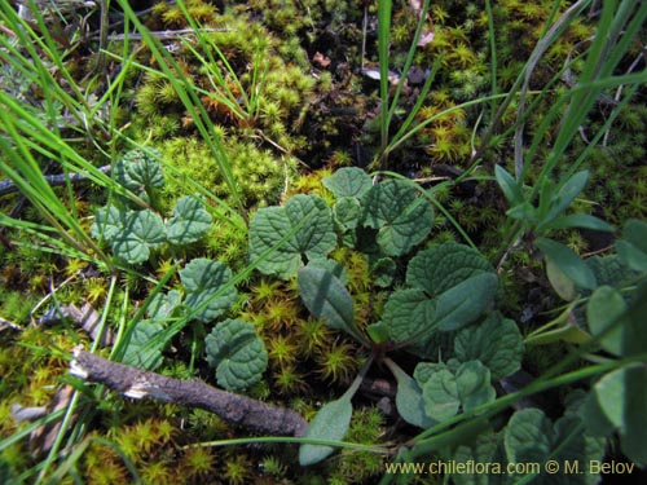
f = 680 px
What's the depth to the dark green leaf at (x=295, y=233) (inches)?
8.6
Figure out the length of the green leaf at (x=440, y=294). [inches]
1.4
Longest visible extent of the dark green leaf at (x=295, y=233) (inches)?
1.2
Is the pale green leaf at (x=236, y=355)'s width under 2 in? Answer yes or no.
yes
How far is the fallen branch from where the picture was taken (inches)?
7.6
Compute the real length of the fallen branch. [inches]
2.7
